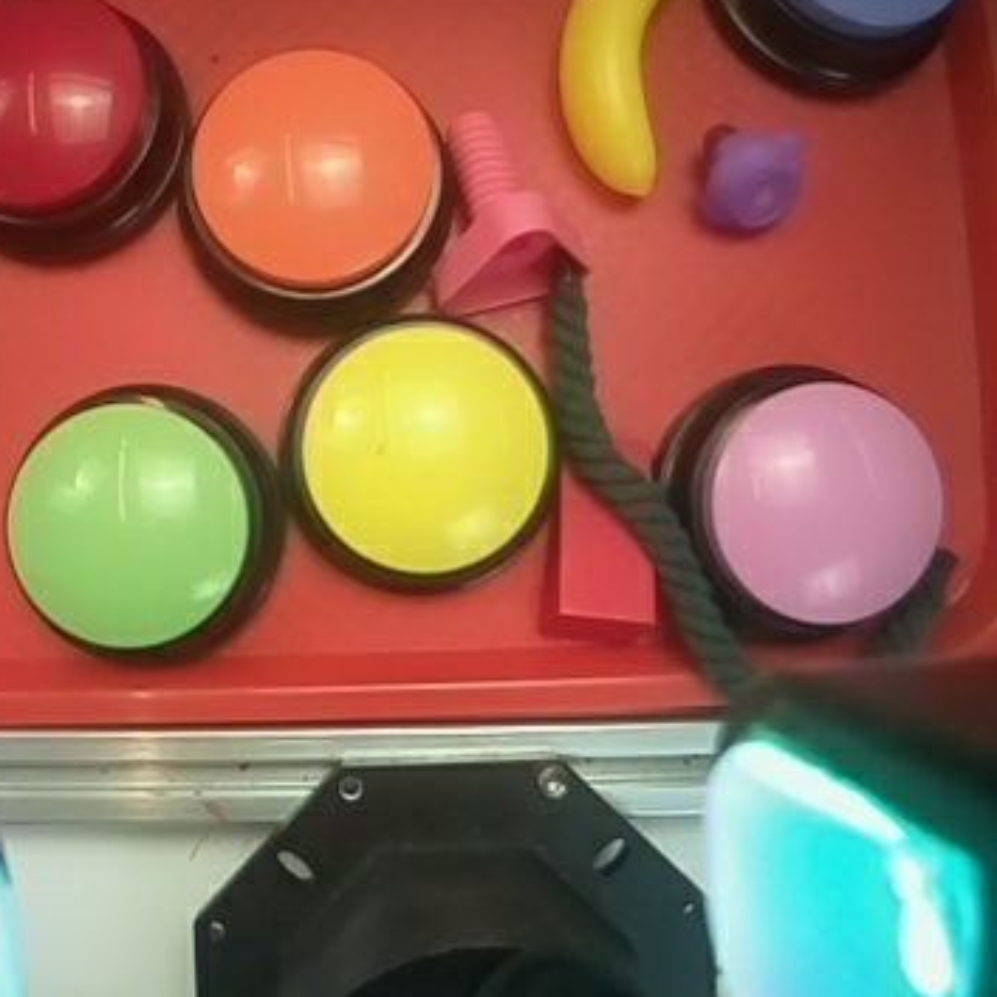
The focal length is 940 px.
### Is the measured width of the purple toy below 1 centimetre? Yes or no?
No.

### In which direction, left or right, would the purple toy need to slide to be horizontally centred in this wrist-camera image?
Left.

